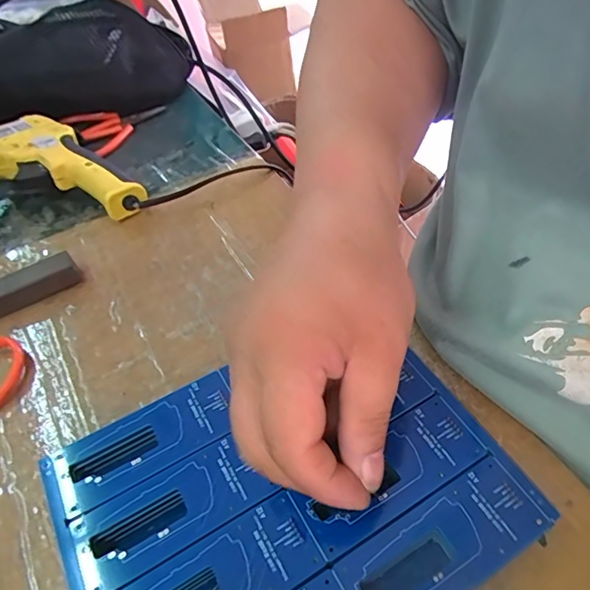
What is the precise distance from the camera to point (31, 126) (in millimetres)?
467

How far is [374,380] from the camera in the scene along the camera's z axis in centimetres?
19.5

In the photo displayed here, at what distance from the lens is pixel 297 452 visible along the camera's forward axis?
179 mm

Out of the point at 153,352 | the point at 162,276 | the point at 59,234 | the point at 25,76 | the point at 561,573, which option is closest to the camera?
the point at 561,573

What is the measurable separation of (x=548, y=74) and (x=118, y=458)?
270 millimetres

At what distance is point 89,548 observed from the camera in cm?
22.2

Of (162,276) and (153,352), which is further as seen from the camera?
(162,276)

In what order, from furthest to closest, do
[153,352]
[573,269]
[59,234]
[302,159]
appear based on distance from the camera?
[59,234] → [153,352] → [302,159] → [573,269]

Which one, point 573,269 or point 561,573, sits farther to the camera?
point 573,269

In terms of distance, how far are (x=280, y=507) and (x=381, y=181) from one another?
157 millimetres

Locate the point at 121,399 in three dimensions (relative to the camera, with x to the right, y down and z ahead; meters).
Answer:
(-0.099, 0.063, 0.299)

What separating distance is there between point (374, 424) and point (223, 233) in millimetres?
234

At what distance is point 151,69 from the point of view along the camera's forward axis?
563 mm

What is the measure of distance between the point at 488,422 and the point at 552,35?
0.608 feet

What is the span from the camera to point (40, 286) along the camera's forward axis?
35.7 centimetres

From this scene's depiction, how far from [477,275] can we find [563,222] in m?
0.057

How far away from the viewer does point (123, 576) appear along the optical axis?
0.693ft

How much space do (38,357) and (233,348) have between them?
0.607 ft

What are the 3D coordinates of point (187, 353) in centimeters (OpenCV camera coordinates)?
(-6.5, 3.8, 31.6)

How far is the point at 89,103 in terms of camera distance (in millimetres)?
516

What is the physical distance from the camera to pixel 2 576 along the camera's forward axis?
240mm

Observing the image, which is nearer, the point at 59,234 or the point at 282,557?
the point at 282,557

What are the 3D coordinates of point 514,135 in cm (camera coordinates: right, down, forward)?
(10.9, -7.8, 23.5)
